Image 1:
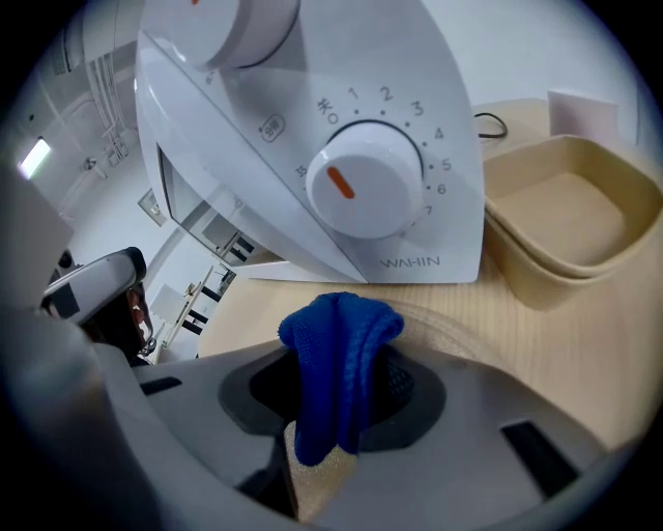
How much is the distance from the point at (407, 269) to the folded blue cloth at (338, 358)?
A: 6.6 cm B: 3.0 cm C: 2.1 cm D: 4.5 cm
A
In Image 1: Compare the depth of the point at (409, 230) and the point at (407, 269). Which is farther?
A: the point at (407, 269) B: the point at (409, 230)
A
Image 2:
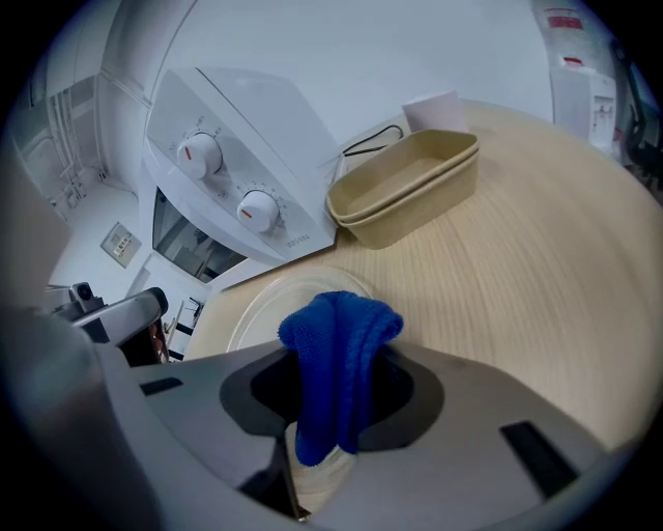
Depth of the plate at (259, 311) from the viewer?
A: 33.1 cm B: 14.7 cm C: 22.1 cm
C
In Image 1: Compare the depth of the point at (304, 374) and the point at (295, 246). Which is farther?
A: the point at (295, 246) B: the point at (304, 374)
A
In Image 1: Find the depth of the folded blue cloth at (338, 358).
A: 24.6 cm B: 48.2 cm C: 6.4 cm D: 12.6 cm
C
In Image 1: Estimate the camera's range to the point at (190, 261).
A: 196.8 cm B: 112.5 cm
A
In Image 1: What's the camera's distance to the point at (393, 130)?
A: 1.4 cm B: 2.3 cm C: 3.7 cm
C
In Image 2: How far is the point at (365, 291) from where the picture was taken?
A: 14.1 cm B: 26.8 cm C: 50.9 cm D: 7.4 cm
A
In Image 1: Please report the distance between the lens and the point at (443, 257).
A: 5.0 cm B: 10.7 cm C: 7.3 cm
C
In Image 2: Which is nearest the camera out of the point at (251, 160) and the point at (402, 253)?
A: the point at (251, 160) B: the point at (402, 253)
A
